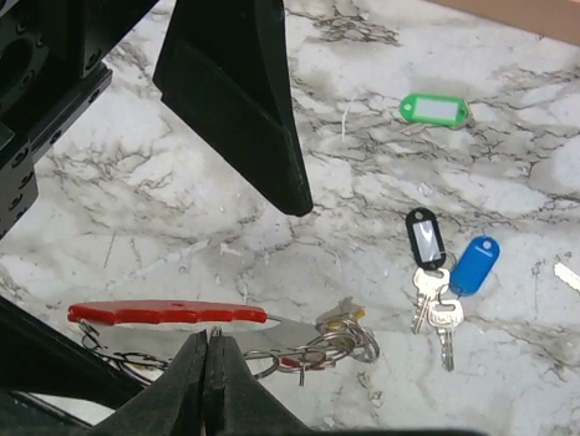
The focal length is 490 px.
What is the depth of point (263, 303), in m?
0.385
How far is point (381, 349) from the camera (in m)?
0.369
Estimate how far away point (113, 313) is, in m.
0.204
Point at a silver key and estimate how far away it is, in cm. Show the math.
Position in the image: (444, 315)
Edges: (445, 300), (445, 368)
Apparent size = 368 - 300 = 68 px
Real size ≈ 5.0 cm
Distance = focal length * real size / apparent size = 490 * 5.0 / 68 = 36.0 cm
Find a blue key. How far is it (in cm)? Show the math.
Position in the image: (483, 251)
Edges: (457, 293), (491, 238)
Apparent size = sqrt((491 - 457)^2 + (293 - 238)^2) = 65 px
Real size ≈ 4.8 cm
Distance = focal length * real size / apparent size = 490 * 4.8 / 65 = 36.2 cm
